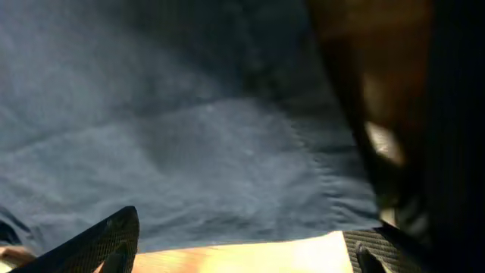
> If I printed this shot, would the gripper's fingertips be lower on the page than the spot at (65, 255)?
No
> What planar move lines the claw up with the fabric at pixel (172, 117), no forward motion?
Left: 1.0 inches, then up: 1.5 inches
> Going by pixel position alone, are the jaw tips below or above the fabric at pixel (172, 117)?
Below
